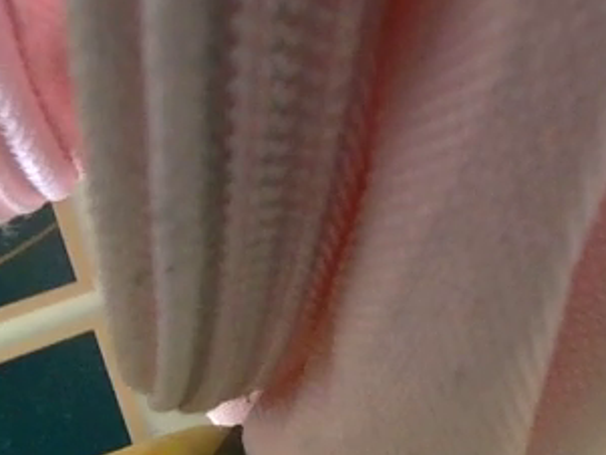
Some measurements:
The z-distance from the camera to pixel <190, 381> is 8.3 cm.
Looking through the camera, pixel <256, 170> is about 6.4 cm away.
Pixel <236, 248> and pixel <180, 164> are 0.9 cm apart.
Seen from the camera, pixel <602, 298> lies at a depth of 6.6 cm.
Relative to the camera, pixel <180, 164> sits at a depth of 6.4 cm.
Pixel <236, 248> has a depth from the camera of 6.9 cm.
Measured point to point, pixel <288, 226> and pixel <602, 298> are 2.8 cm apart.
